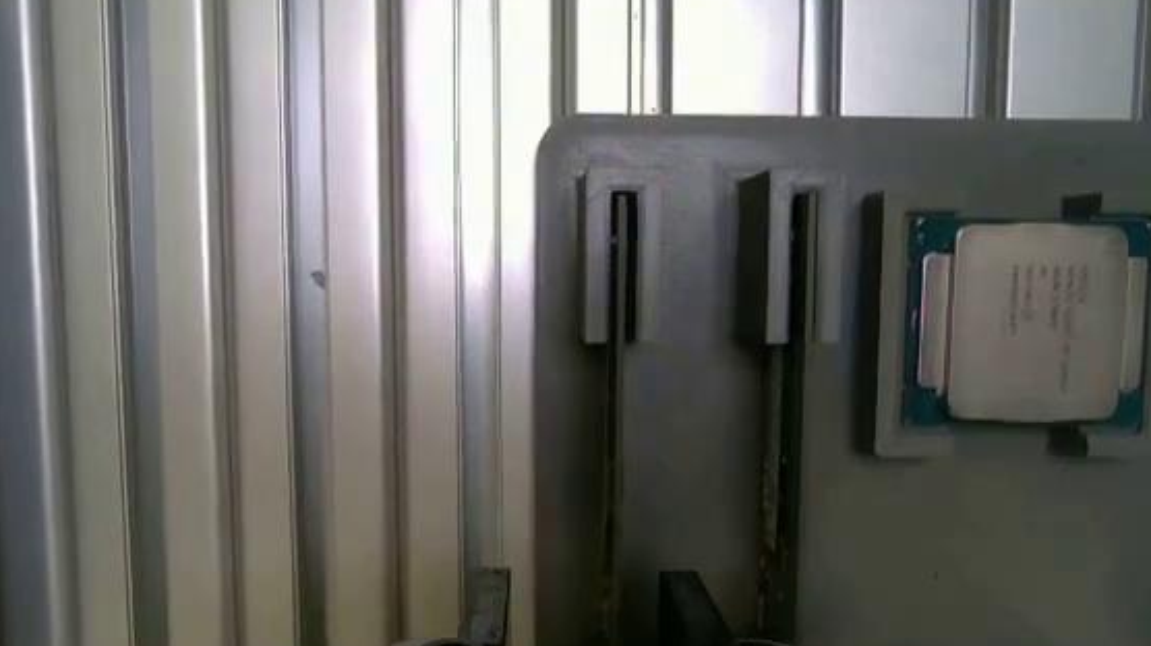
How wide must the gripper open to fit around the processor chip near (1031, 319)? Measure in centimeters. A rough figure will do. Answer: 5 centimeters, roughly.
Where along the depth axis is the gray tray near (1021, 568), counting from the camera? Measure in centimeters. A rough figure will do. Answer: 19 centimeters.
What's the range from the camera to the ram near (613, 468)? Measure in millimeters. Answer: Around 185 millimeters.
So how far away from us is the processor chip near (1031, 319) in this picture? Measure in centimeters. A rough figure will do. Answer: Roughly 17 centimeters.
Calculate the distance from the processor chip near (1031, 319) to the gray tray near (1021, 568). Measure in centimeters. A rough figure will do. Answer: Roughly 6 centimeters in a straight line.
